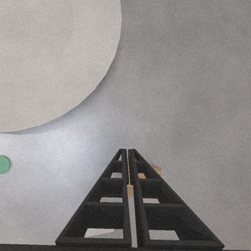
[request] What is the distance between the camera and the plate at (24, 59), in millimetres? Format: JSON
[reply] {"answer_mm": 184}
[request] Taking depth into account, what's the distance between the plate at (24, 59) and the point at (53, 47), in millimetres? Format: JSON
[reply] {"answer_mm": 36}
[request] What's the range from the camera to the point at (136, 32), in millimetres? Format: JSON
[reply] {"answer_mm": 217}
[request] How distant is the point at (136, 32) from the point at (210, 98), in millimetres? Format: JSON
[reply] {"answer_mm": 130}
